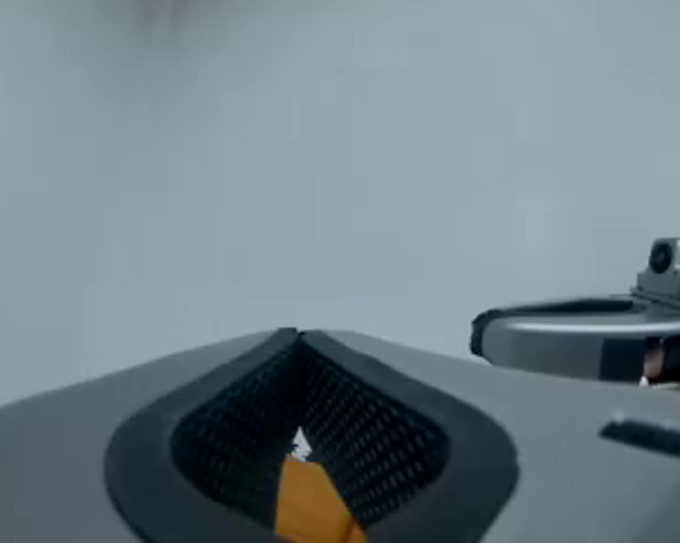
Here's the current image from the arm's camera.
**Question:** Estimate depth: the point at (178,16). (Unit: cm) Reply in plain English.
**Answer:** Measured from the camera, the point at (178,16) is 122.7 cm away.

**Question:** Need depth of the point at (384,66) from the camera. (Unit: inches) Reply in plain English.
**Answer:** In this image, the depth of the point at (384,66) is roughly 35.1 in.

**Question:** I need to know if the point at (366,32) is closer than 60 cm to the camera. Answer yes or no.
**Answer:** no

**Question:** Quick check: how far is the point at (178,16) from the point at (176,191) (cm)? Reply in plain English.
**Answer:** As the crow flies, the point at (178,16) to the point at (176,191) is 95.0 cm.

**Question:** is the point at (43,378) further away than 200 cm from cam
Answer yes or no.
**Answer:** no

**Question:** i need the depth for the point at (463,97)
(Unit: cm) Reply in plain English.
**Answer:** Seen from the camera, the point at (463,97) lies at a depth of 82.4 cm.

